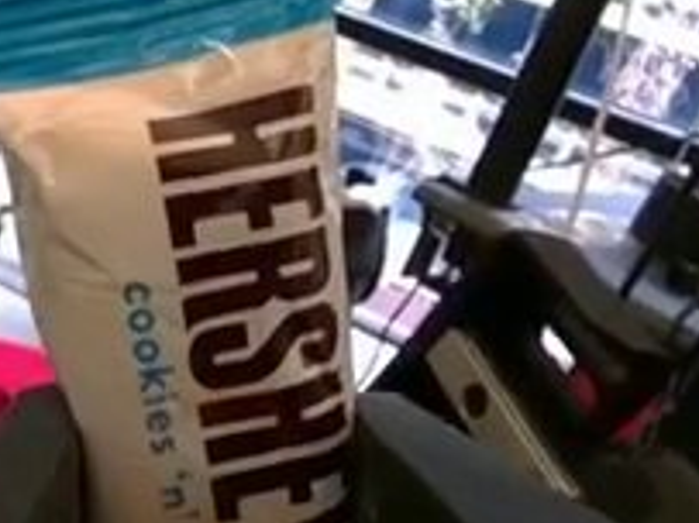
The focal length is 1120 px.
Please report the distance between the lens and point column 36, row 424.
Answer:
0.092 meters
For this image, determine the depth of point column 332, row 311.
Answer:
0.099 meters
From the camera's point of view, is point column 497, row 418 or point column 549, row 135 farther away?
Answer:
point column 549, row 135
I'm checking: point column 201, row 187 further than 0.2 meters from the camera?
Answer:
nope
What is the distance between the camera and point column 74, row 356?
Answer:
0.095 meters
how far apart point column 36, row 424 and point column 497, row 418
Answer:
0.133 meters
